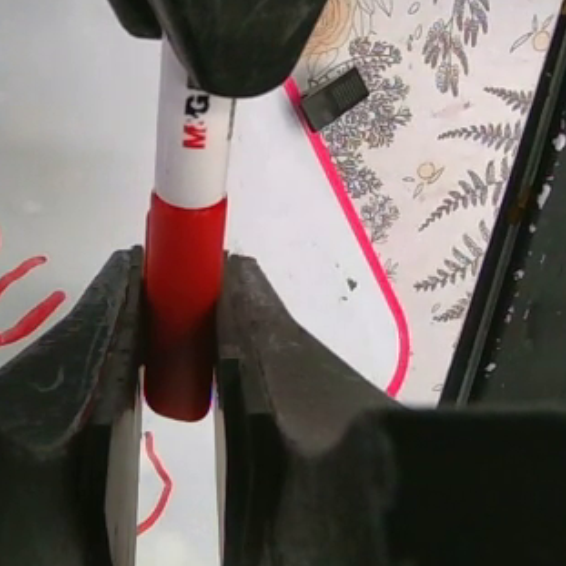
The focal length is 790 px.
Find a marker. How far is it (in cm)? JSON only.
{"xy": [195, 117], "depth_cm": 10.0}
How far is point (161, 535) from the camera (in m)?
0.25
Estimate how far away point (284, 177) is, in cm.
30.1
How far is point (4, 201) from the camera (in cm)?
22.4
